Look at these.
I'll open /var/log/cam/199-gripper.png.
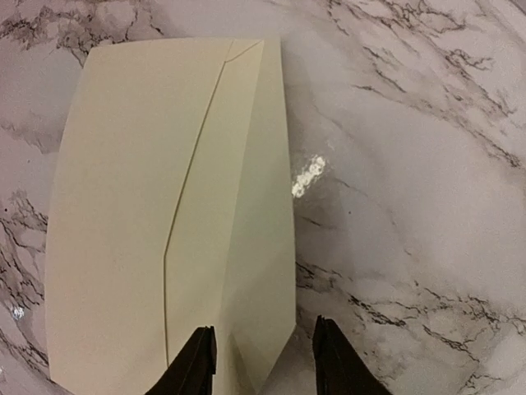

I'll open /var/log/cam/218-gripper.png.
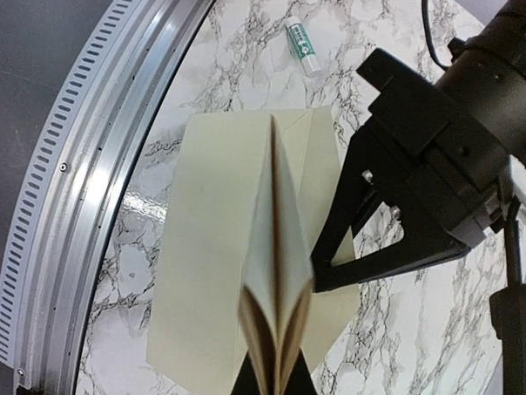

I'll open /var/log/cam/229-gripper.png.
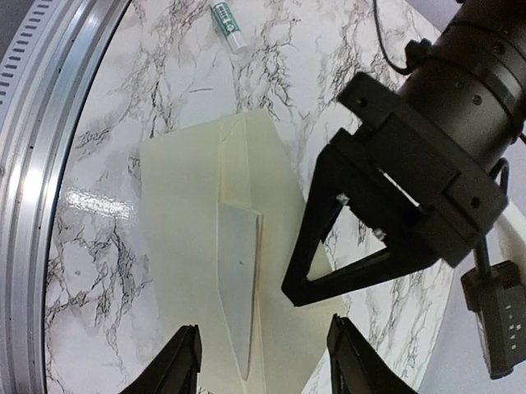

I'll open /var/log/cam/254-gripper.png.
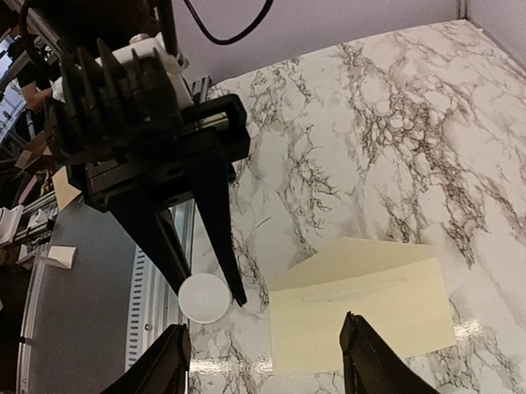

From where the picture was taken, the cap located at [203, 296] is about 10 cm away.
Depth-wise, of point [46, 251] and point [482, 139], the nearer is point [482, 139].
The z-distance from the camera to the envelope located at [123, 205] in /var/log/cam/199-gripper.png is 13 cm.
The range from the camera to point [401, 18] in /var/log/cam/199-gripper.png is 12 cm.
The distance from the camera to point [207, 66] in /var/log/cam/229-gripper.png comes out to 31 cm.
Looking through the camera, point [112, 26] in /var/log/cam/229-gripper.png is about 26 cm away.
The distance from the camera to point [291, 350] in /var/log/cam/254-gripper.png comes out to 30 cm.
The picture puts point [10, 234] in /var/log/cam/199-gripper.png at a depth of 14 cm.
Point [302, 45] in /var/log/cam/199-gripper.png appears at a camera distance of 12 cm.
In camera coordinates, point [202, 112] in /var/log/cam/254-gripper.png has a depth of 14 cm.
